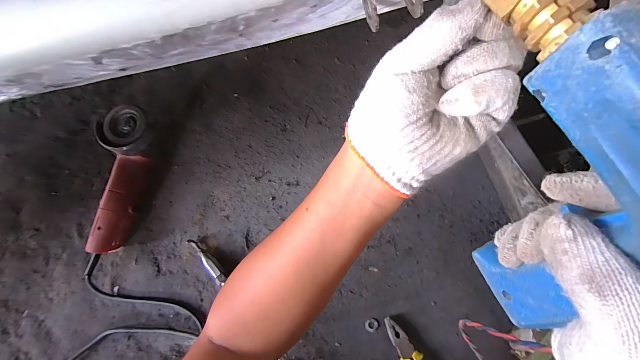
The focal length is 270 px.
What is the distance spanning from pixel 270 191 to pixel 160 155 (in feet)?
0.83

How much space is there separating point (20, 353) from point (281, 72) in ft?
2.59

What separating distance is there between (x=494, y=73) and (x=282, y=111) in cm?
50.7

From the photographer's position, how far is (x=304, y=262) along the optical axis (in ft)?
0.76

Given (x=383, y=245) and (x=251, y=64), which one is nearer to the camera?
(x=383, y=245)

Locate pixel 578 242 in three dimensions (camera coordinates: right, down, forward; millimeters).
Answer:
(113, 27, 120)

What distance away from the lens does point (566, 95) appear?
0.11 m

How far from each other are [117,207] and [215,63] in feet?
1.23

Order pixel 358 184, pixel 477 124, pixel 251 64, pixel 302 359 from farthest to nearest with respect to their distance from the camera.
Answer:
pixel 251 64 > pixel 302 359 > pixel 358 184 > pixel 477 124

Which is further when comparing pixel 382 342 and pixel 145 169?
pixel 145 169

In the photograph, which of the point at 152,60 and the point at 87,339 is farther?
the point at 87,339

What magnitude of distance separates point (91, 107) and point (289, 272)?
66.8 centimetres

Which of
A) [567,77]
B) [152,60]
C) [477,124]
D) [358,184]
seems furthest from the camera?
[358,184]

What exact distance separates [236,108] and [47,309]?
0.56 metres

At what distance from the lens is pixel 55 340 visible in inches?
21.41

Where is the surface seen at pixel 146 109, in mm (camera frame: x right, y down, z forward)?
(-385, -156, 607)

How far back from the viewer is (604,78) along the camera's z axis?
0.10 m

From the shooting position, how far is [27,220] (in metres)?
0.59

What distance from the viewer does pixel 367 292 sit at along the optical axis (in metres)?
0.53

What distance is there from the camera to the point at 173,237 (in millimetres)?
563

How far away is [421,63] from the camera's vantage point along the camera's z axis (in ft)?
0.53

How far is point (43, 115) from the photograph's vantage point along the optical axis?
1.962 feet

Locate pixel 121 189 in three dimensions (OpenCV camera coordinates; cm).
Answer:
(-39.3, 1.9, 54.2)
